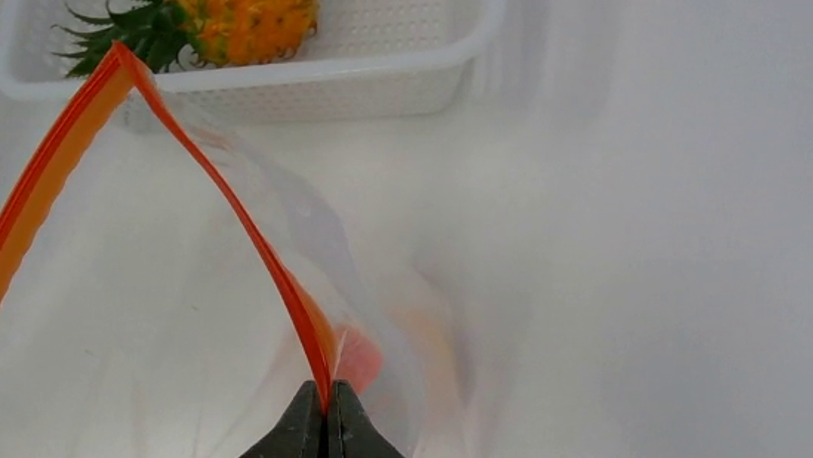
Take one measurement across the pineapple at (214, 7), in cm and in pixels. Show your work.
Physical size: about 18.2 cm
Edge pixels: (75, 17), (317, 0)
Apparent size = sqrt((317 - 75)^2 + (17 - 0)^2) = 243 px
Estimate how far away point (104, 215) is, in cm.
46.9
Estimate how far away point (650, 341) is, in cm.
35.1
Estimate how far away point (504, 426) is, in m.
0.357
